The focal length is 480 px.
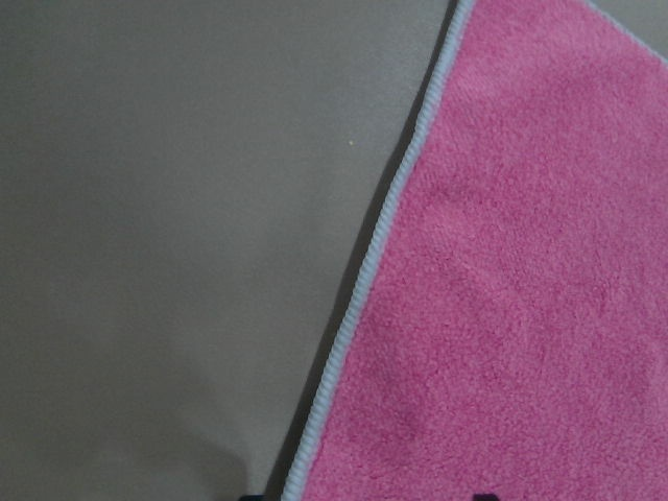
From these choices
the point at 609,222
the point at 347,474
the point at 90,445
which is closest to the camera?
the point at 90,445

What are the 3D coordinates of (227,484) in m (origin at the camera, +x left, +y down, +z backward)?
(0.034, 0.073, -0.152)

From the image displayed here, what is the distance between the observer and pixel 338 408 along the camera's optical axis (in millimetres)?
162

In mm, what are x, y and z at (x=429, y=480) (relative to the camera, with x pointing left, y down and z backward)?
(-34, 81, -173)

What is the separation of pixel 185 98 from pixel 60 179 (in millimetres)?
44

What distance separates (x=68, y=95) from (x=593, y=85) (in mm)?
200

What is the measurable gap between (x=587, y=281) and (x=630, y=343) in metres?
0.036

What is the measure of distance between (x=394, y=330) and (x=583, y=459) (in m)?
0.101

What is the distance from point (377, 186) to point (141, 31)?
0.293ft

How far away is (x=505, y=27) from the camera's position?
0.191 meters

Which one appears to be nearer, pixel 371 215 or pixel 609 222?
pixel 371 215

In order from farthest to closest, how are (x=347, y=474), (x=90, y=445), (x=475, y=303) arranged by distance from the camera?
(x=475, y=303) → (x=347, y=474) → (x=90, y=445)

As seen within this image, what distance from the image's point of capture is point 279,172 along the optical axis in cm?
16.0

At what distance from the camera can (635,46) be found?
0.215m

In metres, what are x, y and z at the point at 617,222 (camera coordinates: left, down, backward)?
(-0.123, -0.013, -0.209)

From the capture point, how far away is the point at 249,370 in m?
0.155

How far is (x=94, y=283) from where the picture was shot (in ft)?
0.462

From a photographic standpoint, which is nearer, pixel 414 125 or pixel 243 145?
pixel 243 145

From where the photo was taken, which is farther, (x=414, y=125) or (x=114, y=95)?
(x=414, y=125)

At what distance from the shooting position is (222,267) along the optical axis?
0.153 m

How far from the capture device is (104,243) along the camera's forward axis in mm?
142

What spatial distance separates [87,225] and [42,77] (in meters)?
0.044

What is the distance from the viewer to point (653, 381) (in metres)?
0.211
